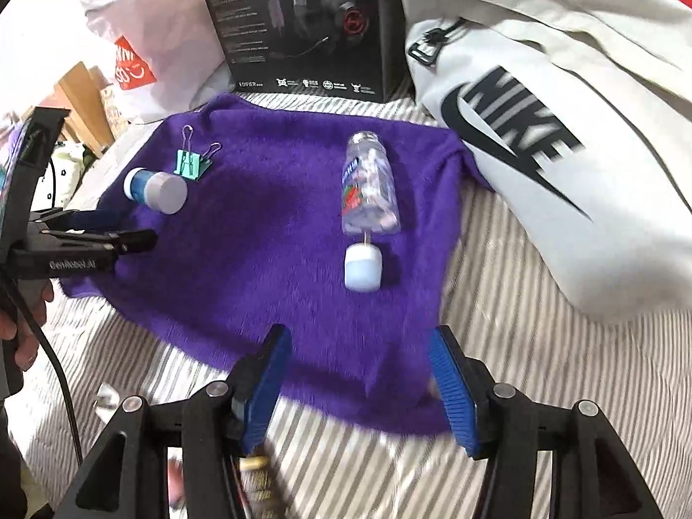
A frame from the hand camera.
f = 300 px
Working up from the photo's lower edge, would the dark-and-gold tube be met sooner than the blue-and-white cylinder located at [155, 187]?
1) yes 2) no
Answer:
1) yes
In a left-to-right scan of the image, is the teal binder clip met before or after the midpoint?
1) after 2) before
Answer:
2) before
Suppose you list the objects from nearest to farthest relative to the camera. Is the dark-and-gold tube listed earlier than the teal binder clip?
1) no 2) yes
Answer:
2) yes
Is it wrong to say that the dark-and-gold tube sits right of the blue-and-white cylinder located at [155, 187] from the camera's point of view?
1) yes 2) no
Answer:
2) no
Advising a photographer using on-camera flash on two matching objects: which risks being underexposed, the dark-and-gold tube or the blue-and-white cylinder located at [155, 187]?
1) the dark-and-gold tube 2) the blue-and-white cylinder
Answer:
2) the blue-and-white cylinder
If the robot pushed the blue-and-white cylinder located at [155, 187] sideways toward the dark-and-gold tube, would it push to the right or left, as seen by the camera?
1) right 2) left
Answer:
1) right
